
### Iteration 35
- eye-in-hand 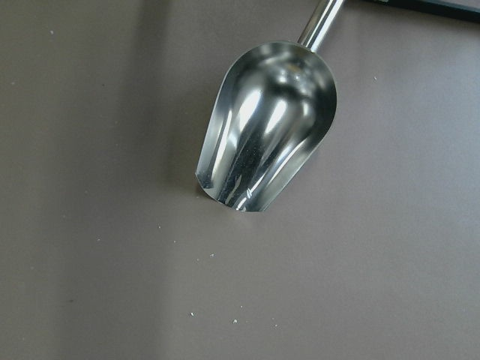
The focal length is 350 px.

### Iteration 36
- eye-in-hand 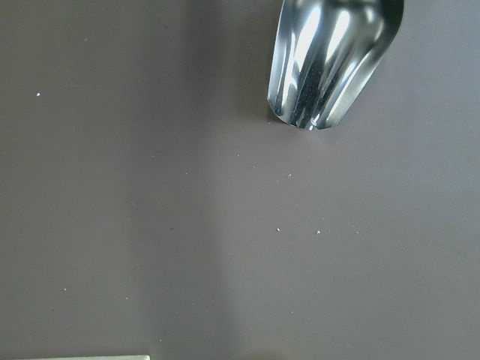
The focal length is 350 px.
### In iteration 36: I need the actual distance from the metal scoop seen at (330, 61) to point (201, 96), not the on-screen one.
I get 12.2 cm.

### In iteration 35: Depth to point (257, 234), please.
31.9 cm or so.

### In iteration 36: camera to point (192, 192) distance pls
I'd say 34.5 cm.

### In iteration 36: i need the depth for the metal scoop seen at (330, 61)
I'd estimate 30.3 cm.

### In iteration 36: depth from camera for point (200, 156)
34.0 cm or so.

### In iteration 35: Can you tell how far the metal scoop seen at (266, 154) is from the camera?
Depth: 29.9 cm.

